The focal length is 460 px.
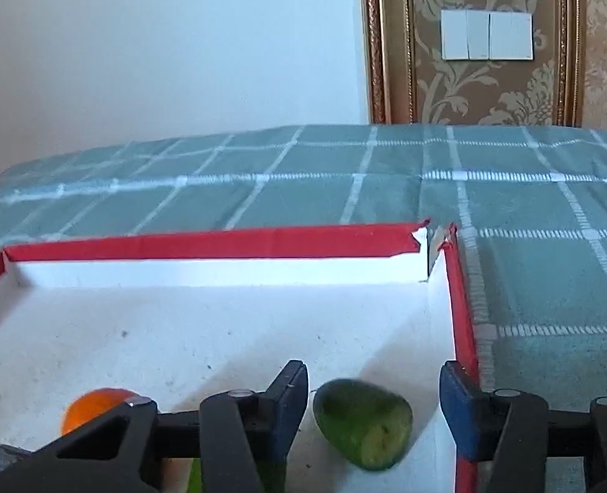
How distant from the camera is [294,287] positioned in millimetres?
254

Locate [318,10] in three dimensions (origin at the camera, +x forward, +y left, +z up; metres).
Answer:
(0.724, -0.013, 0.405)

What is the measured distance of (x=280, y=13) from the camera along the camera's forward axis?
28.53 inches

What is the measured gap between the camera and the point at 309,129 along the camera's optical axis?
541 millimetres

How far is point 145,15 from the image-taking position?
712mm

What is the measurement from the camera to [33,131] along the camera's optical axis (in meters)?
0.787

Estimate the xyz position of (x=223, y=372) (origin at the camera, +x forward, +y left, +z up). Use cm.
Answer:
(20.7, 3.8, -5.7)

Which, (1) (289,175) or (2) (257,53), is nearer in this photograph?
(1) (289,175)

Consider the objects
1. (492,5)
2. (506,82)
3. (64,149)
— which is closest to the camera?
(492,5)

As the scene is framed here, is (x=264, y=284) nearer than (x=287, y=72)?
Yes

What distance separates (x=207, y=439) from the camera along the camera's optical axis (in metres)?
0.076

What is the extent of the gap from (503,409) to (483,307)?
0.480 feet

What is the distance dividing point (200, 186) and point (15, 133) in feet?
2.074

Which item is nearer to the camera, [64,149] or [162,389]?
[162,389]

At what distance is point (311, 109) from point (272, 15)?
18.5 cm

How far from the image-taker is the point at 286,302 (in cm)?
24.4

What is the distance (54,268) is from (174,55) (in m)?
0.579

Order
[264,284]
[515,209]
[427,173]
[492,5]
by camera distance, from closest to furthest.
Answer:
[264,284], [515,209], [427,173], [492,5]

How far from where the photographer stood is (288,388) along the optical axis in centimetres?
10.7

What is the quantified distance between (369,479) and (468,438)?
0.241ft

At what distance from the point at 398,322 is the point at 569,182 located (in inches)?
9.13

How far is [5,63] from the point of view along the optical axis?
0.719 metres

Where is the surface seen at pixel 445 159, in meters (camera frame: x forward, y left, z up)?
(0.409, -0.130, 0.082)
